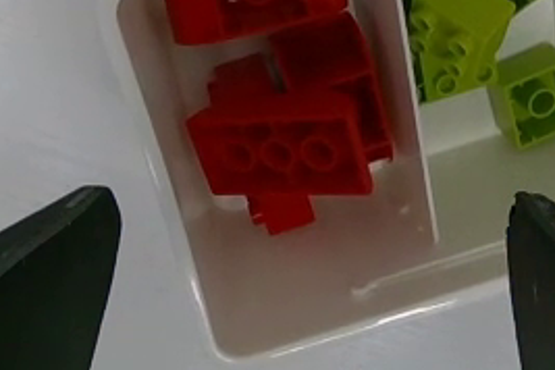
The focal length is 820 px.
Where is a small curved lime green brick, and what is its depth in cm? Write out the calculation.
Position in the image: (533, 90)
Endpoints: (522, 53), (550, 138)
Span in pixels = sqrt((550 - 522)**2 + (138 - 53)**2) = 89 px
True span ~ 3.8 cm
Distance = focal length * true span / span in pixels = 820 * 3.8 / 89 = 35.0 cm
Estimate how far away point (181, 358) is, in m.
0.376
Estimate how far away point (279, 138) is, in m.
0.276
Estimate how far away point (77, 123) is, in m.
0.322
